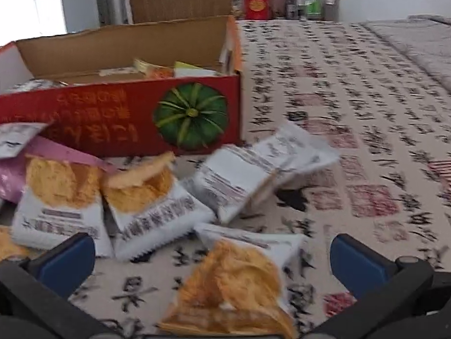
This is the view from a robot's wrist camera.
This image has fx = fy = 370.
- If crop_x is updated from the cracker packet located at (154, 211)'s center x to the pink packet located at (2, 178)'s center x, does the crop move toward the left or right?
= left
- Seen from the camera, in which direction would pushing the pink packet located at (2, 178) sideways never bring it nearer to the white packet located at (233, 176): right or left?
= left
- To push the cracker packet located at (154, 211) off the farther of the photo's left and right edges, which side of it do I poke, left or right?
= left
